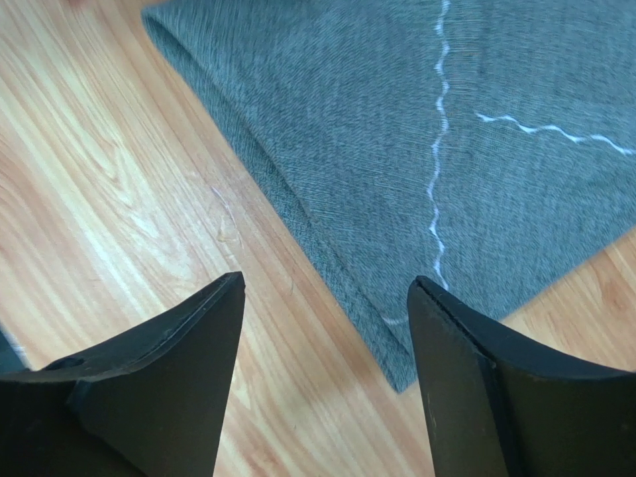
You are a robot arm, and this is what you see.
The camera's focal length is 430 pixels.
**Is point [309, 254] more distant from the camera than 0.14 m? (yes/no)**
yes

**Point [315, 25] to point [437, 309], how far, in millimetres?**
That's roughly 181 mm.

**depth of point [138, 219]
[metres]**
It's roughly 0.213 m from the lens.

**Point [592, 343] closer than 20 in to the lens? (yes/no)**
yes

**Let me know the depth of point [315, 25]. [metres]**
It's roughly 0.227 m from the lens.

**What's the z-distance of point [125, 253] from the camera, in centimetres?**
Roughly 21.1 cm.

